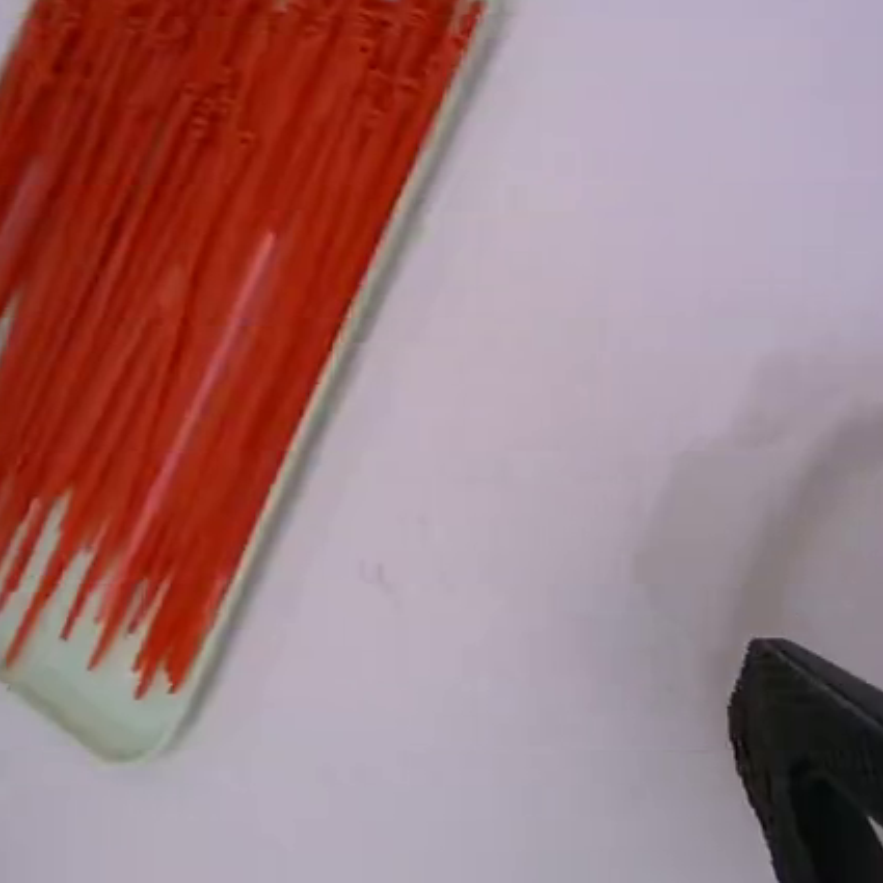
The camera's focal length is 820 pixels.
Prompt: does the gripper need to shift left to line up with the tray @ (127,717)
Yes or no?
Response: Yes

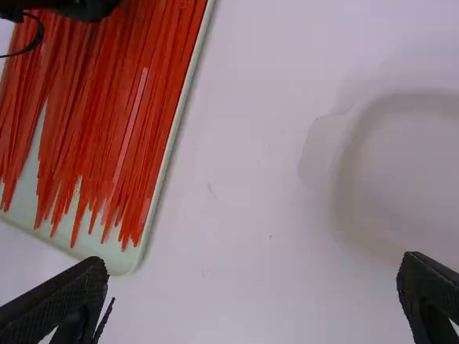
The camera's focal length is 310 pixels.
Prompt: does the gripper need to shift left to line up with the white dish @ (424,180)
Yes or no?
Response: No

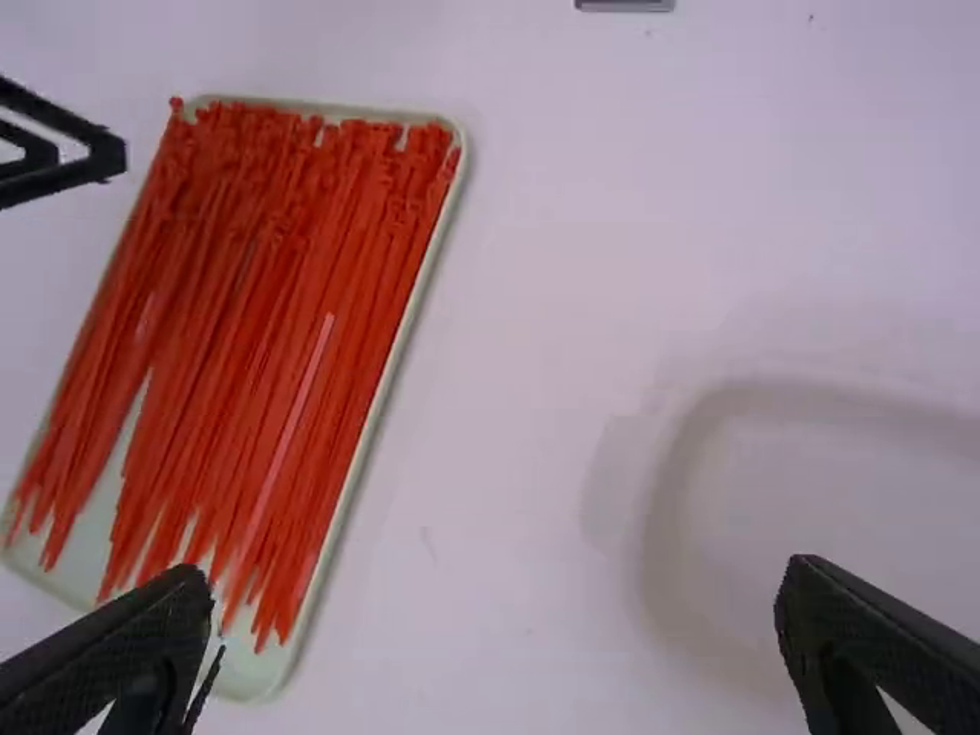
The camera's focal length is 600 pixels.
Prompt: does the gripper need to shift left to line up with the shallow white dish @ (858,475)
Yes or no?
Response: No

